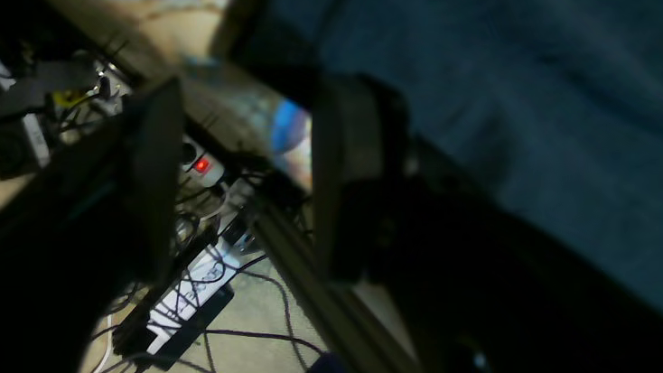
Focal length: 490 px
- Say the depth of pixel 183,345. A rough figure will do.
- Maybe 99 centimetres.
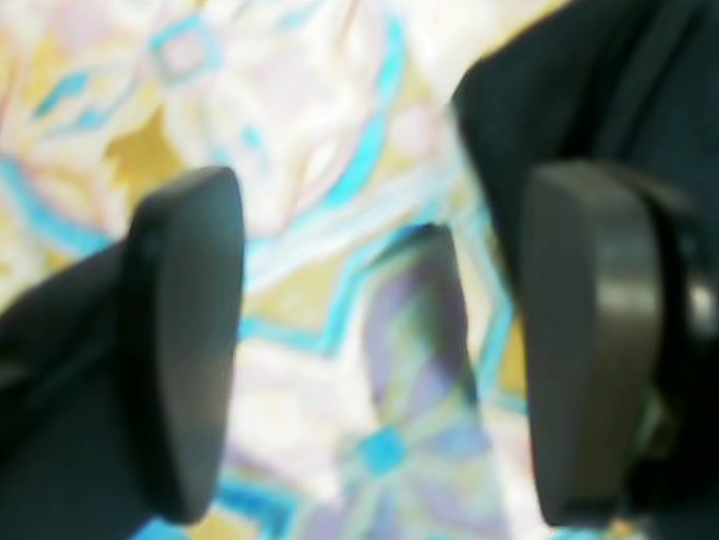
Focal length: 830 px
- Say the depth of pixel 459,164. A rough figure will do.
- Maybe 17 centimetres.
